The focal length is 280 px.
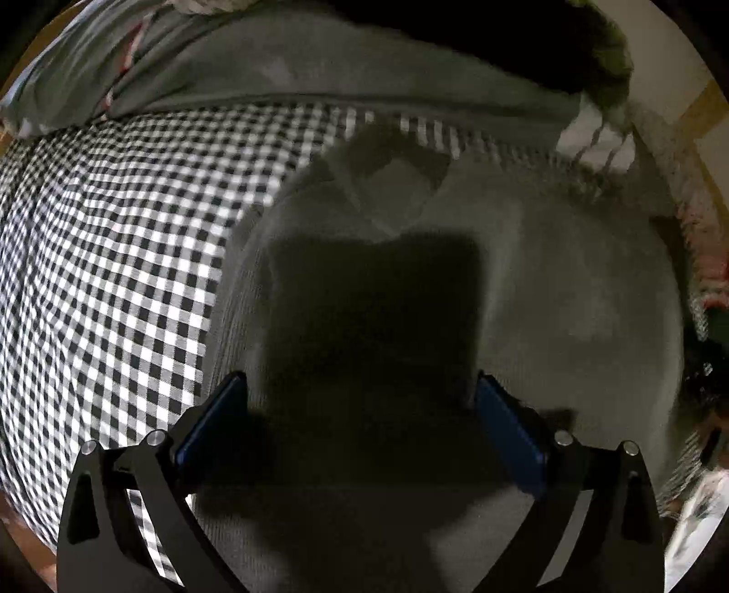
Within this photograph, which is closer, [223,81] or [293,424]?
[293,424]

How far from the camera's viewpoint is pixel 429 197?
0.16 metres

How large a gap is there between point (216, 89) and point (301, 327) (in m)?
0.21

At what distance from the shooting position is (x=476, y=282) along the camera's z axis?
148 millimetres

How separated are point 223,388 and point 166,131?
20.9 cm

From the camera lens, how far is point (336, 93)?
0.582 feet

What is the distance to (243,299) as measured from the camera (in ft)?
0.41

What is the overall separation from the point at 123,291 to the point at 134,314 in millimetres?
18

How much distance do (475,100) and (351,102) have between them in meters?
0.11

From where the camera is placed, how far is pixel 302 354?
123mm

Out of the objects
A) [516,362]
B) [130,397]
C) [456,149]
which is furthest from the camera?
[456,149]

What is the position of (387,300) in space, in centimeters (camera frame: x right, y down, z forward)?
(1.3, -0.1, 13.7)

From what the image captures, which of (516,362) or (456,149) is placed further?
(456,149)

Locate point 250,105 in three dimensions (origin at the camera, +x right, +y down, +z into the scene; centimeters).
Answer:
(-8.9, -16.0, 17.3)

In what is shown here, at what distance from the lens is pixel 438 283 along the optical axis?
0.14 metres

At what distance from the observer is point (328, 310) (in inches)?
5.16

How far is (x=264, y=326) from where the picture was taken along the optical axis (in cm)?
12.4
